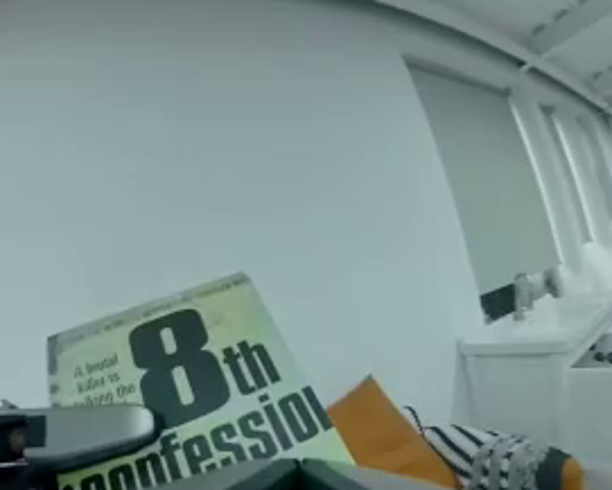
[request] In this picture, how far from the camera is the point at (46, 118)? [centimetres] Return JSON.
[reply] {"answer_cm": 99.4}
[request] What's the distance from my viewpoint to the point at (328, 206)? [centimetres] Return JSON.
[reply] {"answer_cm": 136.3}
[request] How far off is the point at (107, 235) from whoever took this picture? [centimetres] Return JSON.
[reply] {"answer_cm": 98.9}
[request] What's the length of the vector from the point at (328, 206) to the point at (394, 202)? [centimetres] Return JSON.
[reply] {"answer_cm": 34.8}
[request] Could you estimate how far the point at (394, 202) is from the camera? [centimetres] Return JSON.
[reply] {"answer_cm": 152.5}
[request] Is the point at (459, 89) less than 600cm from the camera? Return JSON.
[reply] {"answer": true}
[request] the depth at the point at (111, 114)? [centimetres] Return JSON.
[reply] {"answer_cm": 109.6}
